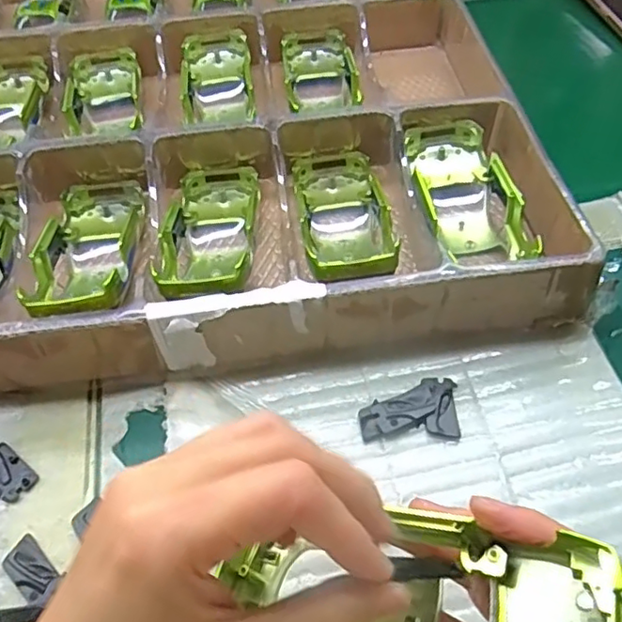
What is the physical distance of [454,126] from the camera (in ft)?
1.34

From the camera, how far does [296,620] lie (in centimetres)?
16.3

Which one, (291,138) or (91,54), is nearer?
(291,138)

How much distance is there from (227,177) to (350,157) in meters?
0.09

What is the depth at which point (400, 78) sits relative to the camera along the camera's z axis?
0.51 metres

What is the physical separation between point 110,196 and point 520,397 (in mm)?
295

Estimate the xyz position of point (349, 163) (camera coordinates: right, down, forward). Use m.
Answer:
(0.026, -0.102, 0.418)

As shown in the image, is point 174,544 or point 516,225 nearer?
point 174,544

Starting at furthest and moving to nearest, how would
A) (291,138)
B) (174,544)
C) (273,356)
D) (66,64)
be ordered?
1. (66,64)
2. (291,138)
3. (273,356)
4. (174,544)

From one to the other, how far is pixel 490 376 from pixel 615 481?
7.7 centimetres

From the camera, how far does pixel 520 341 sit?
34.2 centimetres

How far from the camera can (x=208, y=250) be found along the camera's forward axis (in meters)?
0.38

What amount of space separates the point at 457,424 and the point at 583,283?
0.333 feet

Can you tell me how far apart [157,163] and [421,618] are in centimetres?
30.5

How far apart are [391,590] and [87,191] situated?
0.34 meters

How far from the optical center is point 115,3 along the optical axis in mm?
526

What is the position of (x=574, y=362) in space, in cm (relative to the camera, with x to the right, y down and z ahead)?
(14.6, 2.8, 33.4)

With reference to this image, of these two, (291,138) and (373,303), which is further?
(291,138)

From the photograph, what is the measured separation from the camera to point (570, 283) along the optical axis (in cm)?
32.0

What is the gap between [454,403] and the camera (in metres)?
0.32

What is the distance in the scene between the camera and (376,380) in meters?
0.33

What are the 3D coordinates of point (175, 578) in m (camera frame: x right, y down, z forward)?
(-0.033, 0.064, 0.146)

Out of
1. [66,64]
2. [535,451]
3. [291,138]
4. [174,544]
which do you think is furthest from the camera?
[66,64]
